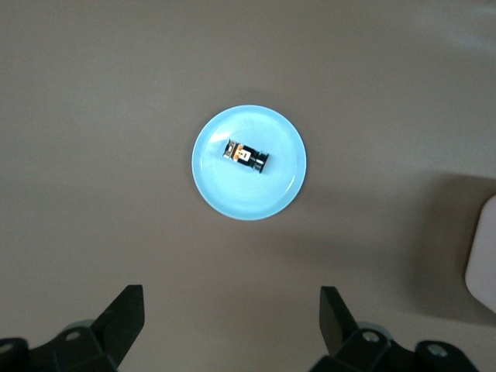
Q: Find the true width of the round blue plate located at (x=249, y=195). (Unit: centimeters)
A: It measures about 18.7 cm.
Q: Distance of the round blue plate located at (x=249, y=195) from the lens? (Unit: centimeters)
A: The depth is 50.4 cm.
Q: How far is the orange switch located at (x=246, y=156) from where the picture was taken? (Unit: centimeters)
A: Maybe 47.1 cm.
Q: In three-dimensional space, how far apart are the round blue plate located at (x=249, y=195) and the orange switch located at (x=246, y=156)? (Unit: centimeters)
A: My estimate is 7.1 cm.
